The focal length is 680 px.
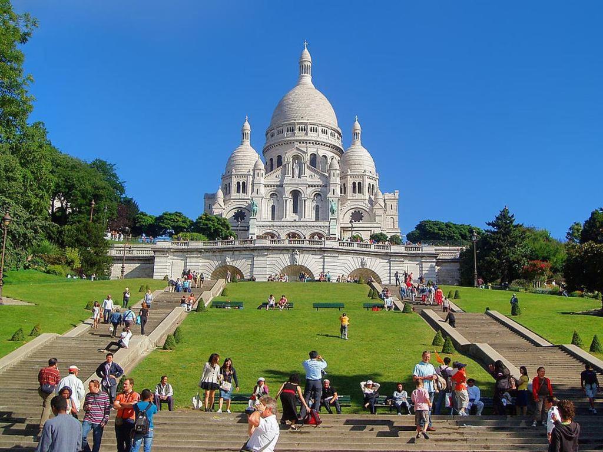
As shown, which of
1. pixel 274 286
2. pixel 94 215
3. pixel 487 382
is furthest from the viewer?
pixel 94 215

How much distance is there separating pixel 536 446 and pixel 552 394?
2.24 m

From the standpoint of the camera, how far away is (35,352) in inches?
802

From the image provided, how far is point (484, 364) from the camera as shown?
67.3ft

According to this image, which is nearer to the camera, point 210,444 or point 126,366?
point 210,444

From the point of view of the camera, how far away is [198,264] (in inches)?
2036

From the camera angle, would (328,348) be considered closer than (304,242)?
Yes

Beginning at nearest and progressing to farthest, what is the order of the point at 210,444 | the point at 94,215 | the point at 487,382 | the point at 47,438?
the point at 47,438 → the point at 210,444 → the point at 487,382 → the point at 94,215

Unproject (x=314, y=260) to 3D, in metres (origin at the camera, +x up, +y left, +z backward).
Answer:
(-2.54, -0.93, -50.16)

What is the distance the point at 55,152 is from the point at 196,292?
114ft

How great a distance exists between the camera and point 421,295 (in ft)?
115

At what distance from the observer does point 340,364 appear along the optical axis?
20.0 metres

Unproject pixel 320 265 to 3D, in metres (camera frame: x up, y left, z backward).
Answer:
(-2.88, -1.41, -50.09)

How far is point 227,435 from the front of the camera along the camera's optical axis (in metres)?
12.7

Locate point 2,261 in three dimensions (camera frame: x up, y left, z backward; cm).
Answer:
(-144, 1231, -2806)

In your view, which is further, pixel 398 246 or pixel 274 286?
pixel 398 246

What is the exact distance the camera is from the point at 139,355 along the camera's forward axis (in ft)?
68.6

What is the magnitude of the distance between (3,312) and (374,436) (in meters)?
19.2

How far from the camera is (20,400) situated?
15758mm

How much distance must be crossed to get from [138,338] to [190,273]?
982 inches

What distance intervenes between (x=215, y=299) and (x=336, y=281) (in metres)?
15.4

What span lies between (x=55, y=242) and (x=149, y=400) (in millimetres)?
43957

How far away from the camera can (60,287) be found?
3725cm
